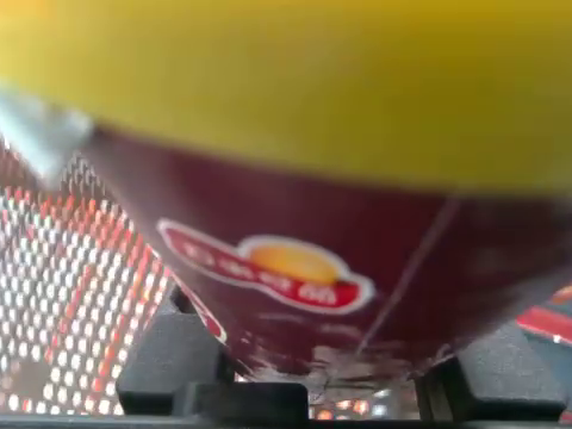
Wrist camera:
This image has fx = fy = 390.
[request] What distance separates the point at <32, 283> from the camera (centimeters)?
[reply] about 30.5 centimeters
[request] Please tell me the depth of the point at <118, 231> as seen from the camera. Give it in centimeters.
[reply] about 31.5 centimeters
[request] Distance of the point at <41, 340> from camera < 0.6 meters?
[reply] yes
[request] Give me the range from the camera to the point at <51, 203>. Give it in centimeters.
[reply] about 33.9 centimeters
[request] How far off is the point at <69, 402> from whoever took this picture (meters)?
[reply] about 0.260 meters
